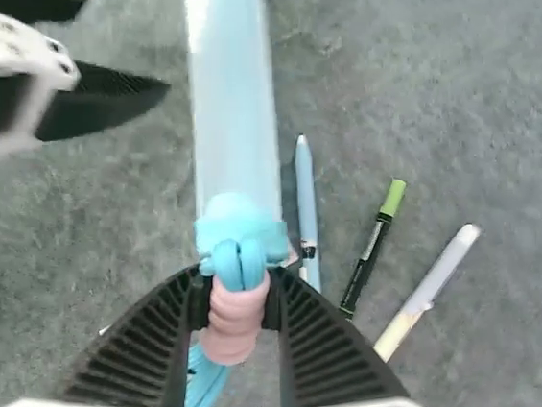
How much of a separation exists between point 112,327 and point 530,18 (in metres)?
0.367

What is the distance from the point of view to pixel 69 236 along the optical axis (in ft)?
0.888

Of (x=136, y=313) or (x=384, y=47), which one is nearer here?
(x=136, y=313)

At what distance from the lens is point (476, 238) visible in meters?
0.309

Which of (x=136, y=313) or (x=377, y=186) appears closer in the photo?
(x=136, y=313)

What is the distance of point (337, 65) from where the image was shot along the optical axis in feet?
0.994

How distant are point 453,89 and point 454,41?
1.46 inches

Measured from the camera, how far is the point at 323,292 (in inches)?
11.53

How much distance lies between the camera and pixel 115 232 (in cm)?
27.4

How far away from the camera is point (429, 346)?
0.992 ft

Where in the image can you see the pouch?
[230,120]

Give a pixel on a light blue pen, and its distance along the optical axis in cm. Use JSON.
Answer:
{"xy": [307, 217], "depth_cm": 28.7}

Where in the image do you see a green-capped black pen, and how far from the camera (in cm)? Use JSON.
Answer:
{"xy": [372, 246], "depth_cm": 29.5}

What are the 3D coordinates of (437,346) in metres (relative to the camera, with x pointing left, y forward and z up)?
(-0.116, 0.303, -0.099)

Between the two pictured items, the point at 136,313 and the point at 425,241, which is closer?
the point at 136,313

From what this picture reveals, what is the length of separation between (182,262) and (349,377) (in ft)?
0.673

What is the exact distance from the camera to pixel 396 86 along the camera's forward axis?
1.014 ft

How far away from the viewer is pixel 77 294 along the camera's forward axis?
0.271 metres

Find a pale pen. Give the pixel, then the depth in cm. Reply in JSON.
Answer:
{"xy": [430, 287], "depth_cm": 30.0}

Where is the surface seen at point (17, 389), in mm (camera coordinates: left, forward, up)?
(157, 266, -115)

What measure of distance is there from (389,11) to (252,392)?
283mm
